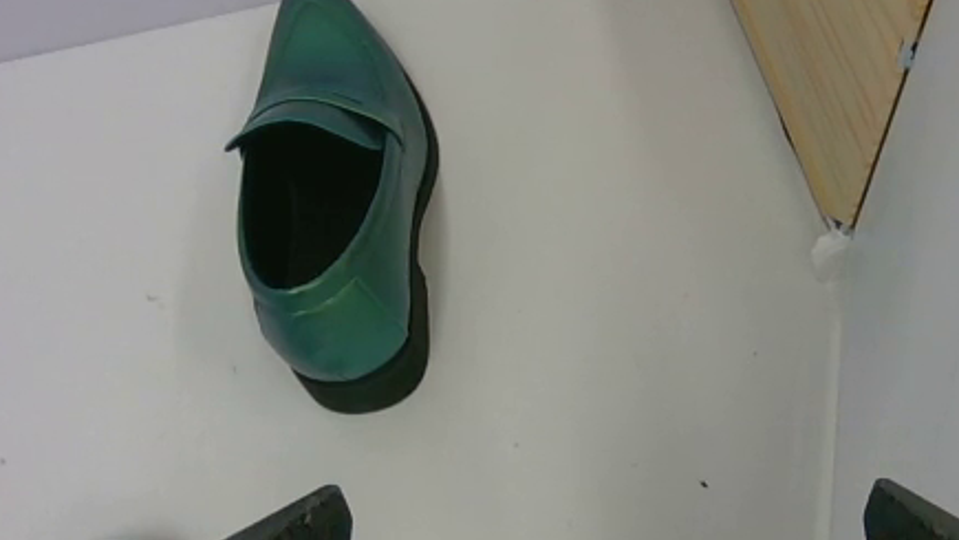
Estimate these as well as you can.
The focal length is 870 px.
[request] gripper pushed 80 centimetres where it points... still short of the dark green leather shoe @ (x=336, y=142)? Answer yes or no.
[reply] no
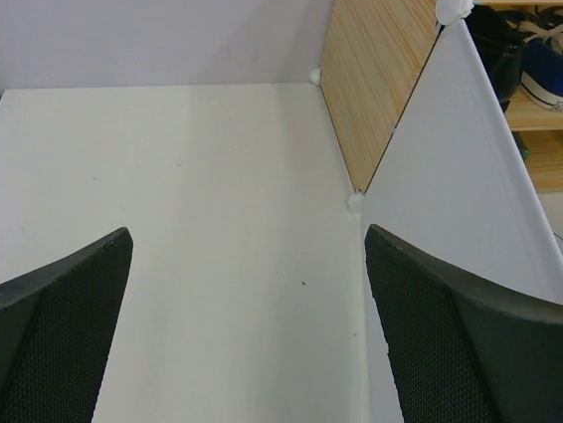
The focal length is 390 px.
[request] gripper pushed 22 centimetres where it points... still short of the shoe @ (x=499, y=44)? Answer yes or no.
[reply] yes
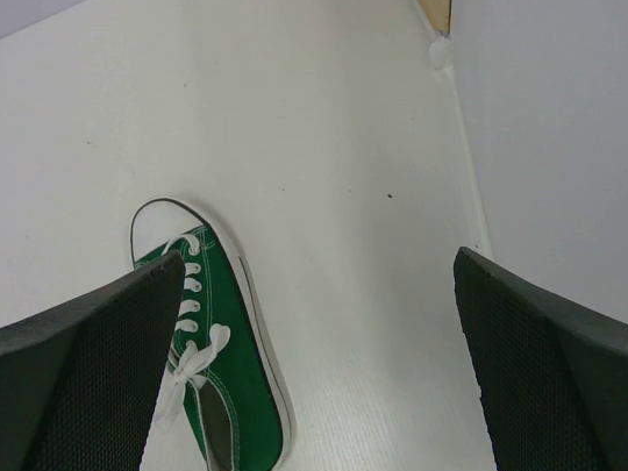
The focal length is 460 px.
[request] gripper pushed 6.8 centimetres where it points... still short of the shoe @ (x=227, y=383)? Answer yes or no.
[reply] no
